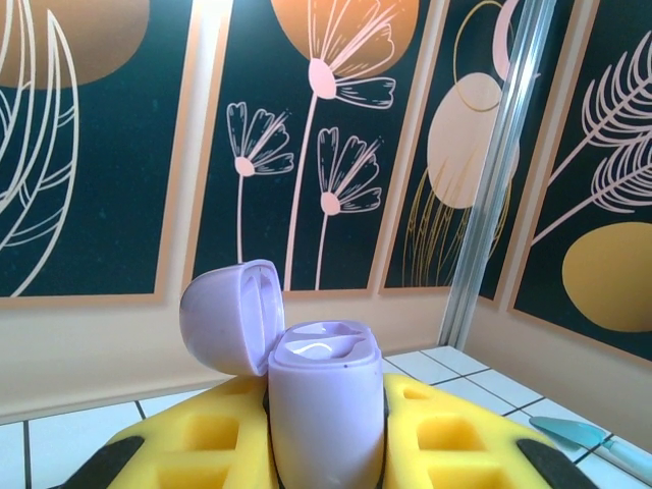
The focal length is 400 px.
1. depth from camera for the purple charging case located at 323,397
around 6.3 cm
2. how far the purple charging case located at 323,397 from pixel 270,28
around 50.5 cm
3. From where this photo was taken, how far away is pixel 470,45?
around 69.6 cm
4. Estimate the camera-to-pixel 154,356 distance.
around 48.9 cm
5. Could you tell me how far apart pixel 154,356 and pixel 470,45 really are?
around 70.0 cm
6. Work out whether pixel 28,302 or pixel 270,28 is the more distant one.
pixel 270,28
